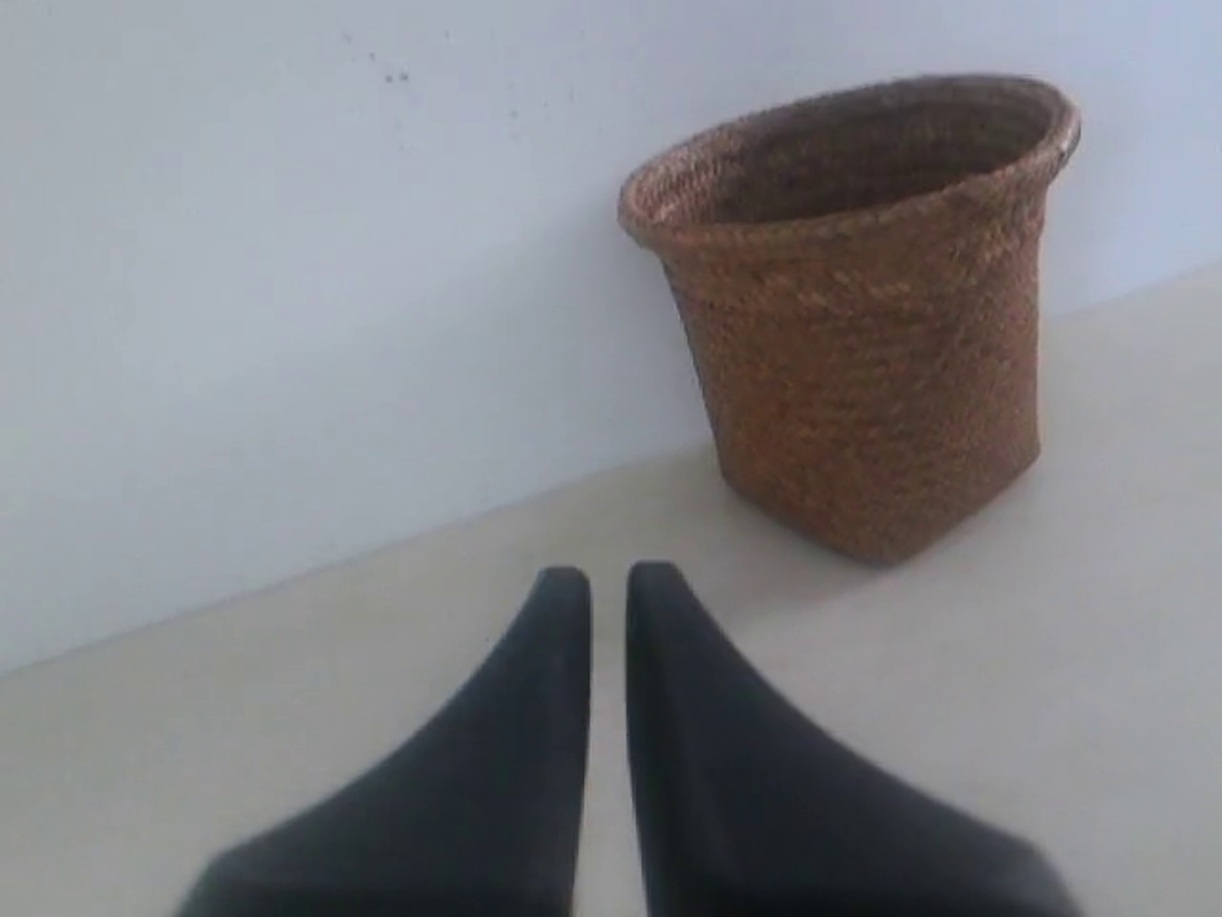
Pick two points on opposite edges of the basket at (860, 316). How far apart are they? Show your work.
True size ≈ 30.2 cm
Edges: (820, 96), (987, 503)
Size in the image = sqrt((987 - 820)^2 + (503 - 96)^2) = 440 px
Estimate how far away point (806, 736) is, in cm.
6.9
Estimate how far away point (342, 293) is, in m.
0.637
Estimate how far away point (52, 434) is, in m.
0.630
